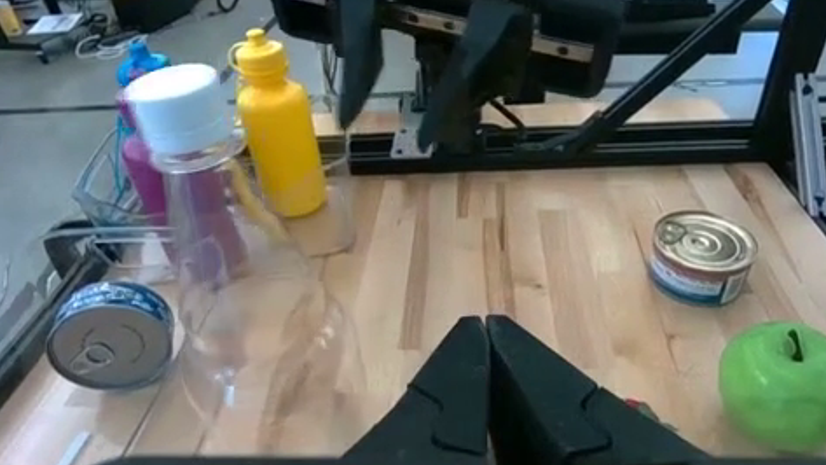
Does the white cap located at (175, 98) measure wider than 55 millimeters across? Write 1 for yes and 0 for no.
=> 0
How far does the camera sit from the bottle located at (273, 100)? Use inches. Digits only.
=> 21.7
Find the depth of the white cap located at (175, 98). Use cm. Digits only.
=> 18.8
